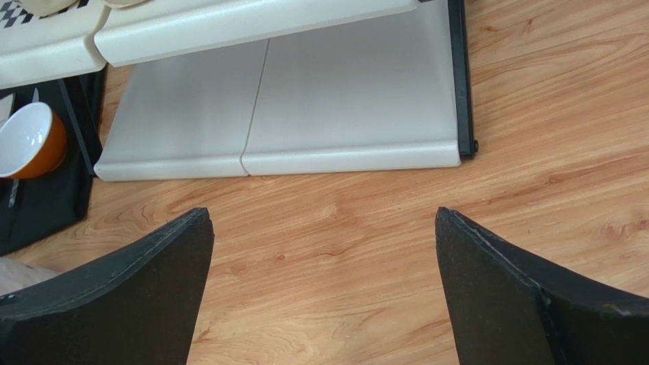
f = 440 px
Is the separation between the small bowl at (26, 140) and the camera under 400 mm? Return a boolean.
false
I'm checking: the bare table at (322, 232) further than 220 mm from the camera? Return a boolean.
true
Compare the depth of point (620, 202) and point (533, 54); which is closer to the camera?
point (620, 202)
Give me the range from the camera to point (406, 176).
~428 mm
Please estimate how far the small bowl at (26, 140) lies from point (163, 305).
~657 mm
